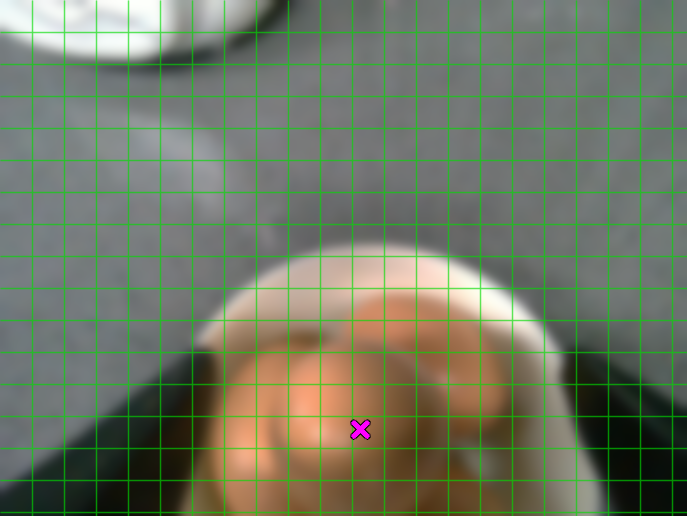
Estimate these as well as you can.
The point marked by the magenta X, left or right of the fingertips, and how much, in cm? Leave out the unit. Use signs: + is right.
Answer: -0.5
